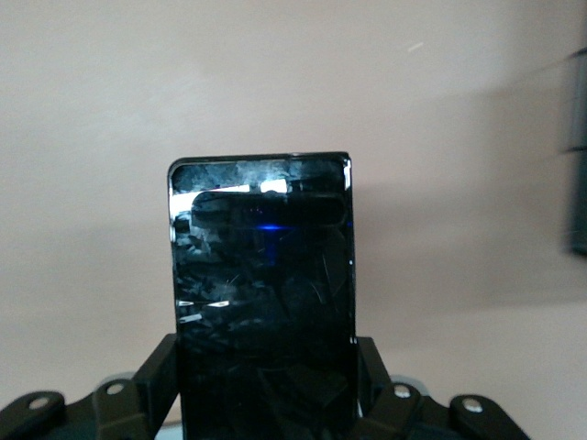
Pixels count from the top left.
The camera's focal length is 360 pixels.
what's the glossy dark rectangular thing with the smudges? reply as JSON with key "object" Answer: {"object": "phone"}
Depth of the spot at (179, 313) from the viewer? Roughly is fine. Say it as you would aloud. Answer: fifteen centimetres
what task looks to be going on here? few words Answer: gripping a phone
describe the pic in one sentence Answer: A shiny black phone with smudges and reflections sits between two black gripper fingers against a plain beige surface.
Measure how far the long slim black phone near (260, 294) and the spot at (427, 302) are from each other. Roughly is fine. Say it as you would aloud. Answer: twenty-seven centimetres
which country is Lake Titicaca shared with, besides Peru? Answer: Bolivia
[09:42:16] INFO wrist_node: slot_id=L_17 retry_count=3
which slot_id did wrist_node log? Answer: The slot_id was L_17.
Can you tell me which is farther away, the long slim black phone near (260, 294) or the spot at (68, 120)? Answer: the spot at (68, 120)
